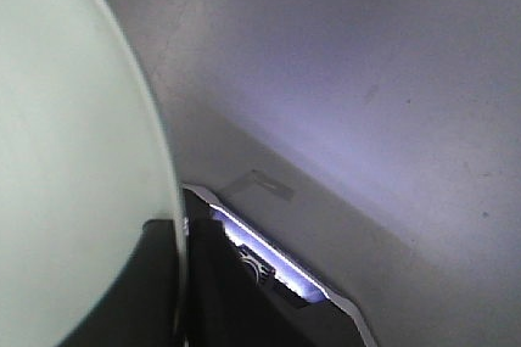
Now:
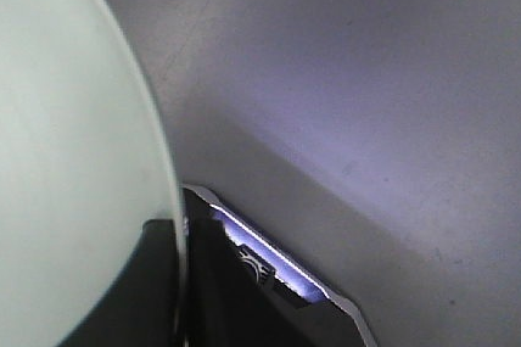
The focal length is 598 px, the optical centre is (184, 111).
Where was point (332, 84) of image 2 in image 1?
[345, 13]
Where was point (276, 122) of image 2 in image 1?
[292, 56]
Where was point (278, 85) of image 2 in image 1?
[291, 20]
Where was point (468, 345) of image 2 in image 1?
[500, 252]
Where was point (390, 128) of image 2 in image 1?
[405, 49]
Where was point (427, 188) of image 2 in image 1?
[447, 103]
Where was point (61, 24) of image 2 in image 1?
moved
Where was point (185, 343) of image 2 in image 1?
on the gripper
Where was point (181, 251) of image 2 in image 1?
on the gripper
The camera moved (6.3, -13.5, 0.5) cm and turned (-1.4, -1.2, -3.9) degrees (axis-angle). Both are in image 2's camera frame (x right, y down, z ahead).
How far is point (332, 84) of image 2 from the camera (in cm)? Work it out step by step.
Same point in image 1: (345, 13)
Lens distortion: small
Without the rotation = (345, 13) rotated by (1.4, 1.2, 3.9) degrees = (366, 9)
Disparity in y = 9 - 84 = -75 px
Pixels from centre = 9 - 111 = -102 px
Depth = (focal length × move down - pixels from centre × move ahead) / disparity = (598 × (-13.5) - (-102) × 0.5) / (-75) = (-8073 - (-51)) / (-75) = -8022 / (-75) = 107.0 cm
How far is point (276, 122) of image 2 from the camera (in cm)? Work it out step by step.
Same point in image 1: (292, 56)
Lens distortion: small
Without the rotation = (292, 56) rotated by (1.4, 1.2, 3.9) degrees = (309, 49)
Disparity in y = 49 - 122 = -73 px
Pixels from centre = 49 - 111 = -62 px
Depth = (focal length × move down - pixels from centre × move ahead) / disparity = (598 × (-13.5) - (-62) × 0.5) / (-73) = (-8073 - (-31)) / (-73) = -8042 / (-73) = 110.2 cm
